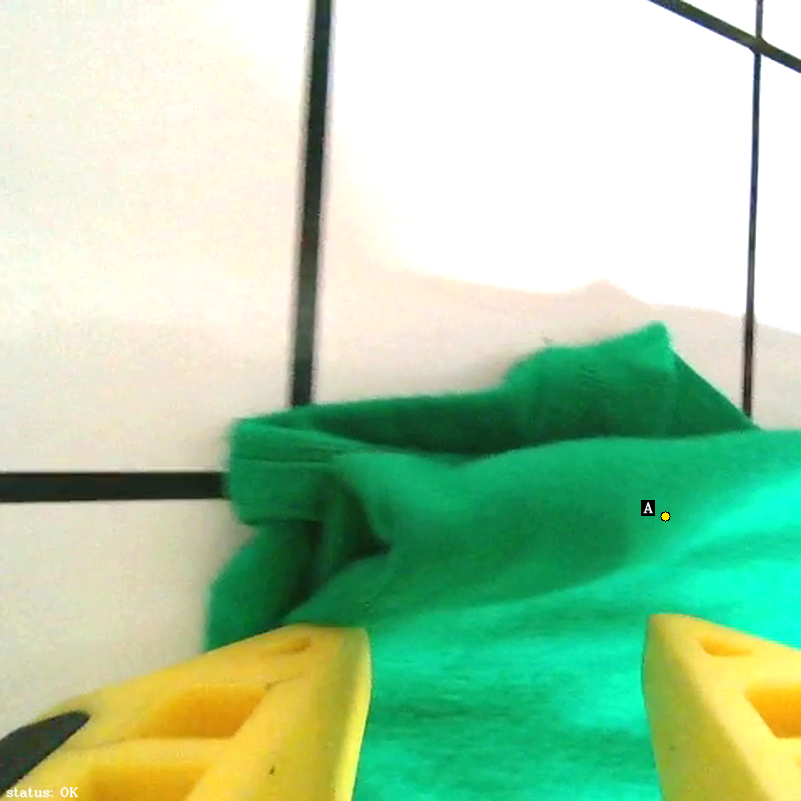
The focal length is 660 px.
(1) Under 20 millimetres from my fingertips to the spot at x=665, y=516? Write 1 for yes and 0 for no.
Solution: 0
